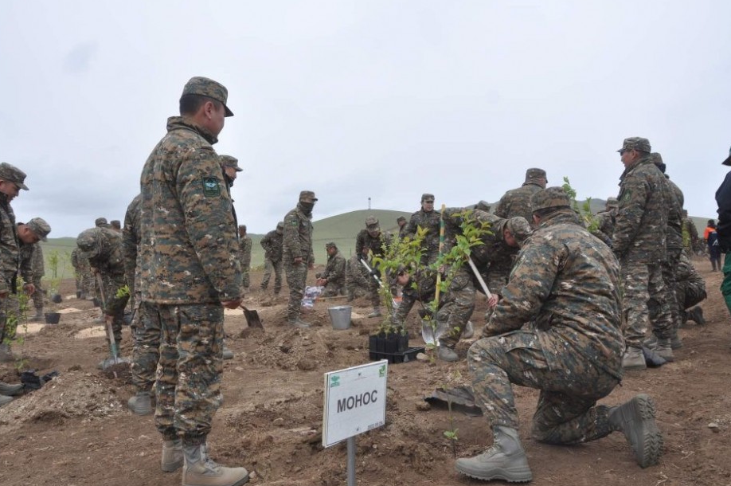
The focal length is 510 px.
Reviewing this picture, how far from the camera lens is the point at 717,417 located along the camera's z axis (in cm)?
388

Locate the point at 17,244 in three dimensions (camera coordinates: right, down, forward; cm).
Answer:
(-393, 2, 570)

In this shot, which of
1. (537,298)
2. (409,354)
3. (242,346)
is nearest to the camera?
(537,298)

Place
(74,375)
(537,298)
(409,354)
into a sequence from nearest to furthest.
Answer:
(537,298) → (74,375) → (409,354)

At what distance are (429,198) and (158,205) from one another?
7258 mm

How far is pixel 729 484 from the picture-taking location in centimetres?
288

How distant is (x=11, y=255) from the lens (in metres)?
5.60

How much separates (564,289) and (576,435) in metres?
1.06

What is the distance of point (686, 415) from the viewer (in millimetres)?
4051

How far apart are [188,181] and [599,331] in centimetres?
257

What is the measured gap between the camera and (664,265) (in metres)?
6.64

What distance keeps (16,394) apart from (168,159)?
4.48 m

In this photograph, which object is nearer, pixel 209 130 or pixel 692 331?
pixel 209 130

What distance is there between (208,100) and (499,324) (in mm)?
2353

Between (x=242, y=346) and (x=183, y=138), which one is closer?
(x=183, y=138)

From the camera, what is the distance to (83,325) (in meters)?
11.3

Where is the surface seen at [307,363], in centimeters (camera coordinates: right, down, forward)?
(-74, 154, 645)

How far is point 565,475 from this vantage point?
9.91 feet

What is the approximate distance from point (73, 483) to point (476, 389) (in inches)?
108

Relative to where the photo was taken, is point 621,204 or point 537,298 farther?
point 621,204

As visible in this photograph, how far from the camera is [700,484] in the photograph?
9.58ft

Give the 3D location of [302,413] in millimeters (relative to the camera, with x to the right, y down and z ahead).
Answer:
(-549, 1479, 4387)

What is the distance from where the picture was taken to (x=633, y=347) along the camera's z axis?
18.1ft
